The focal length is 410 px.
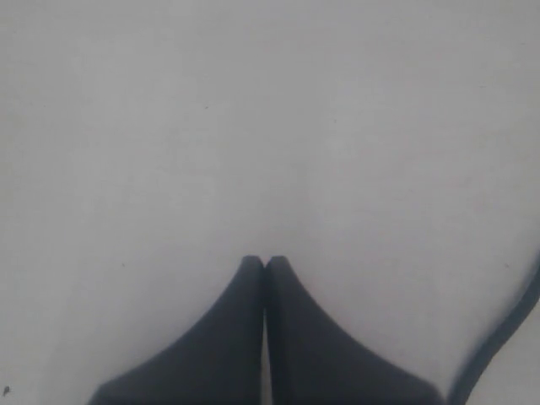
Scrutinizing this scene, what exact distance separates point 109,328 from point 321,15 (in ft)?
0.73

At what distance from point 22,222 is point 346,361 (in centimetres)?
19.2

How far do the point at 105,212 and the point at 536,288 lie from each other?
228mm

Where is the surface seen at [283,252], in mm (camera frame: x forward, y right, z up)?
(213, 8, -35)

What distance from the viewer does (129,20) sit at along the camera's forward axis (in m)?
0.26

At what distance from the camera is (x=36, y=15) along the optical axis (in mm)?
251

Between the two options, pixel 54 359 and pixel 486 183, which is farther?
pixel 486 183

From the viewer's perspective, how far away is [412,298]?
212 millimetres

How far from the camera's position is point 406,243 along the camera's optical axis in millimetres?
222

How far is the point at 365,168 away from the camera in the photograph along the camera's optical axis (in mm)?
236

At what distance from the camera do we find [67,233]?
0.20m

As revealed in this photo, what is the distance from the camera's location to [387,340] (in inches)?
8.00

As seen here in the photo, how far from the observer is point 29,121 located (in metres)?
0.22

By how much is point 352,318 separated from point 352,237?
0.04 m

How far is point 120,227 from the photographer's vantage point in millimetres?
209

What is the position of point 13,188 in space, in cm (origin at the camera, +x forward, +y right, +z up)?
(21.0, -12.8, -0.2)

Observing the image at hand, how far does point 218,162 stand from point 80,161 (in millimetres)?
71

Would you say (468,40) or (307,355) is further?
(468,40)

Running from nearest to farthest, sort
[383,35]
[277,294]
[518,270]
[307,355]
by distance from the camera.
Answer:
1. [307,355]
2. [277,294]
3. [518,270]
4. [383,35]

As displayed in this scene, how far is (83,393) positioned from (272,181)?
0.13 m

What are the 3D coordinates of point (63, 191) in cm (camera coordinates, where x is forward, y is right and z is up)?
(21.2, -10.4, -0.4)

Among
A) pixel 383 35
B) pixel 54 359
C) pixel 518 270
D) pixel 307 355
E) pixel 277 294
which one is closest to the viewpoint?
pixel 307 355
